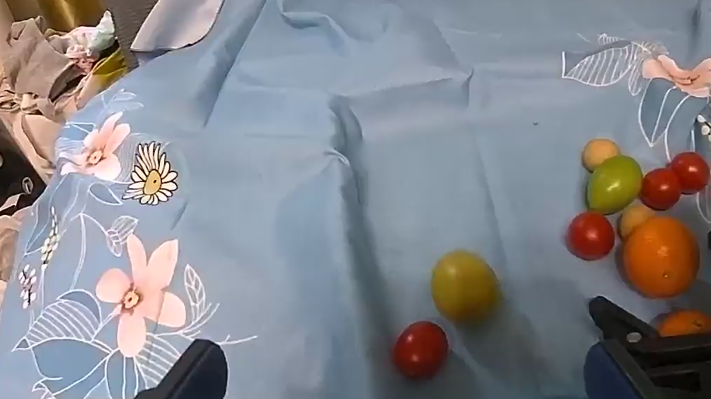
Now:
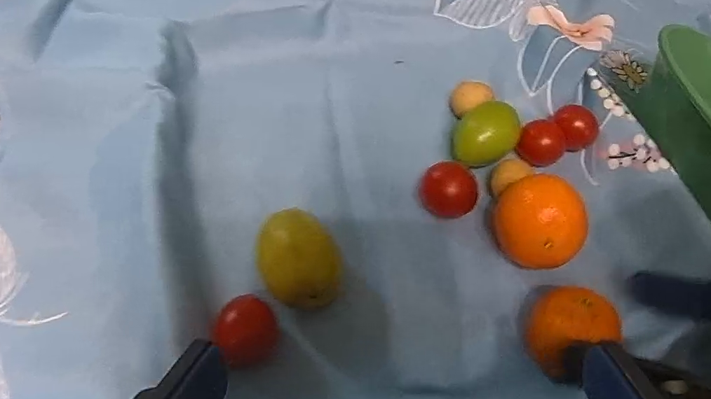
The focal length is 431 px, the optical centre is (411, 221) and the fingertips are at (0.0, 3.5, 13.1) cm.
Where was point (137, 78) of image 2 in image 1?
[310, 145]
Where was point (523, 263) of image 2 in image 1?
[647, 293]
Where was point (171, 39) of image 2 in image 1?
[339, 112]
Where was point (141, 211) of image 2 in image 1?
[332, 258]
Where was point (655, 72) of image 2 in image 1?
out of view
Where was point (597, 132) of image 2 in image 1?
[708, 175]
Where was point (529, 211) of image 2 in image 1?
[650, 249]
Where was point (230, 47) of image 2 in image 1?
[389, 118]
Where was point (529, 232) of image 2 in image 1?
[650, 266]
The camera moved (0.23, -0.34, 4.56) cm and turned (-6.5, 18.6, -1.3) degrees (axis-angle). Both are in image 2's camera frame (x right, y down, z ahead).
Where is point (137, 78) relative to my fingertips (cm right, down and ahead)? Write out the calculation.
In image 1: (310, 145)
Lens distortion: too large to triangulate
Estimated depth ≈ 19.1 cm
Right of the camera ≈ -15.0 cm
Down from the camera ≈ -7.9 cm
Offset = (right, down, depth) - fingertips = (-15.0, -7.9, 19.1) - (0.0, 3.5, 13.1) = (-15.0, -11.4, 6.0) cm
Is that point where the fingertips would close? no
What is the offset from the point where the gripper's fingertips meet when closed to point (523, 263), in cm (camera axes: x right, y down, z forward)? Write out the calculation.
In image 1: (647, 293)
Lens distortion: too large to triangulate
Estimated depth ≈ 19.7 cm
Right of the camera ≈ 5.3 cm
Down from the camera ≈ 2.0 cm
Offset = (right, down, depth) - fingertips = (5.3, 2.0, 19.7) - (0.0, 3.5, 13.1) = (5.3, -1.5, 6.6) cm
Is that point where the fingertips would close? no
